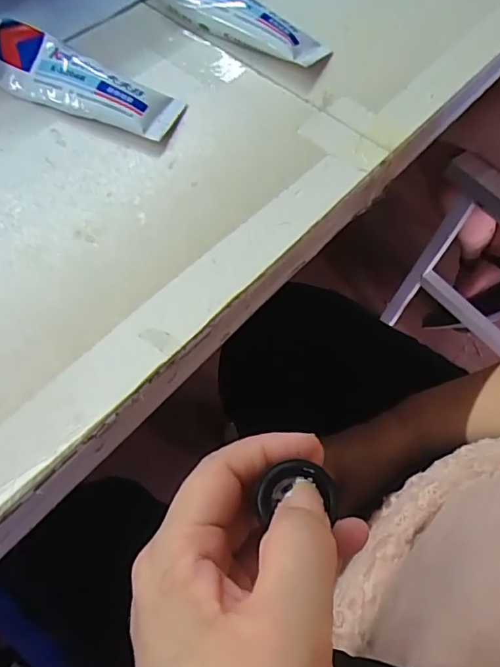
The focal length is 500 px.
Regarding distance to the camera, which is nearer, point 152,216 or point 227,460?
point 227,460

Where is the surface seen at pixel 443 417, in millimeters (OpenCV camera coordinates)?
(142, 62, 366)

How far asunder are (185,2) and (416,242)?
909mm

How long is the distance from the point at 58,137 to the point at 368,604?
0.293 m

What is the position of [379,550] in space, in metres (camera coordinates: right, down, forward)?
(0.072, 0.121, 0.276)

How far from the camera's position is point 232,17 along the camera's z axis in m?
0.294

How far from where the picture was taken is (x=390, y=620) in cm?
24.1

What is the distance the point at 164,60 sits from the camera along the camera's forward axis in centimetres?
29.3

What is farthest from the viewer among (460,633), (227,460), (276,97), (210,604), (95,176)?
(276,97)

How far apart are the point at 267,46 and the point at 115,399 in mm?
226

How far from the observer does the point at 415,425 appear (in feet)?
1.212

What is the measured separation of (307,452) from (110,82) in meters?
0.214

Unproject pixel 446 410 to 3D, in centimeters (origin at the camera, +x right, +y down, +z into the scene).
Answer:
(14.5, 5.7, 36.8)

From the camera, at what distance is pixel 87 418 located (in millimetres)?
188

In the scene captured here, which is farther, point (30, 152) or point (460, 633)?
point (30, 152)

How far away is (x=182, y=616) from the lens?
0.129m

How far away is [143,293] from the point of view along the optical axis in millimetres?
217

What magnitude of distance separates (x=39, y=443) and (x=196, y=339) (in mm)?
74

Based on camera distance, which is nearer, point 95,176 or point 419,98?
point 95,176

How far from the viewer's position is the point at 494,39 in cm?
32.7

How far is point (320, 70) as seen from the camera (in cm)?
29.1

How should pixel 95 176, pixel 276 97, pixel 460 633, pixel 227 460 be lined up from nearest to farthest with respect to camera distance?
1. pixel 227 460
2. pixel 460 633
3. pixel 95 176
4. pixel 276 97

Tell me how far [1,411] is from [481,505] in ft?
0.802
